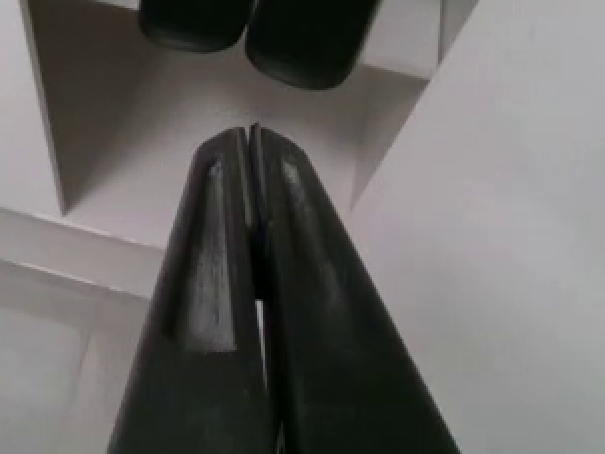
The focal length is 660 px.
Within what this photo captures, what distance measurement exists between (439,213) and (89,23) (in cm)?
48.5

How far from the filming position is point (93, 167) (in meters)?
0.659

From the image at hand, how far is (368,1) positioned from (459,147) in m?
0.152

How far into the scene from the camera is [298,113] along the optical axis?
74.0 cm

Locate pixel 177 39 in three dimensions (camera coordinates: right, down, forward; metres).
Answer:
(-0.088, -0.133, 0.451)

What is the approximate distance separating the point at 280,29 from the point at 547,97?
0.198 m

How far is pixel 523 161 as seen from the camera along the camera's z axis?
378 millimetres

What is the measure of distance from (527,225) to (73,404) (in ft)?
1.744

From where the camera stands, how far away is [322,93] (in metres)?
0.752

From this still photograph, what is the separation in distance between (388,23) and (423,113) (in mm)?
121

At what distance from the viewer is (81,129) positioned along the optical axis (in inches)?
26.49

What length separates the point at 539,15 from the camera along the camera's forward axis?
331 mm

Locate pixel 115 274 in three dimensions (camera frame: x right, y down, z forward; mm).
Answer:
(-221, 55, 755)

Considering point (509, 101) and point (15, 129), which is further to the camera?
point (15, 129)

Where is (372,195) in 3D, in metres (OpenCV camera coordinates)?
(0.051, -0.025, 0.515)

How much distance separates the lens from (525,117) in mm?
364

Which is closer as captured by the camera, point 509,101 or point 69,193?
point 509,101

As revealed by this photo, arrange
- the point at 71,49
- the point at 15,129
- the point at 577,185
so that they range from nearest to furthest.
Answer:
the point at 577,185, the point at 15,129, the point at 71,49

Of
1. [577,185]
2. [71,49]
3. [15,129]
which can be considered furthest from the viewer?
[71,49]

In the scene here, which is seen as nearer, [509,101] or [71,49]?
[509,101]

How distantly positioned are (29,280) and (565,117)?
625 millimetres

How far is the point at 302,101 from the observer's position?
0.747 metres

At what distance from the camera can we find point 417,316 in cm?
53.1
